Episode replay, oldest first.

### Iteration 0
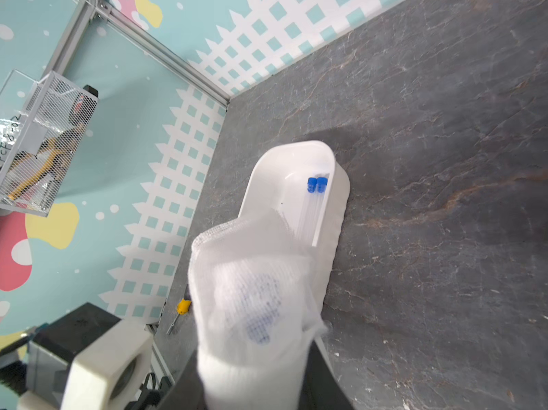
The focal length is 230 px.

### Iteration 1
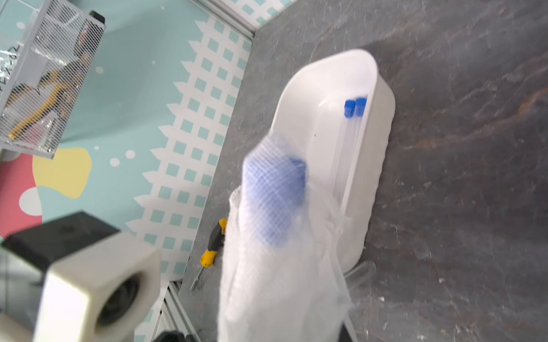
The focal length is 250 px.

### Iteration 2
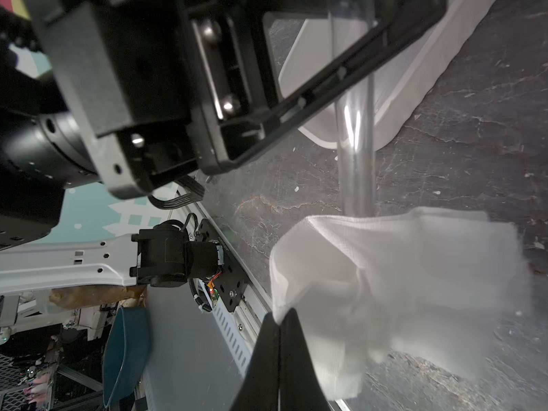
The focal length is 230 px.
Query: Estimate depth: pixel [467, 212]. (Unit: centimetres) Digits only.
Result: 19.3
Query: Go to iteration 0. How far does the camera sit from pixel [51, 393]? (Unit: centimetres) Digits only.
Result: 9.8
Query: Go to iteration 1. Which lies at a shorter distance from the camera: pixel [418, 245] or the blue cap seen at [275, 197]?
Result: blue cap seen at [275, 197]
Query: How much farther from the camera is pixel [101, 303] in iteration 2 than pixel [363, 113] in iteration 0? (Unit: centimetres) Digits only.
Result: 28.1
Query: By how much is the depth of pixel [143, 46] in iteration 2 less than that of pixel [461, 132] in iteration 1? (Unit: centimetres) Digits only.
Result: 16.3
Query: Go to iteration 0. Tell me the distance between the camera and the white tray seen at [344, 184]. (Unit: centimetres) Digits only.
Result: 31.1
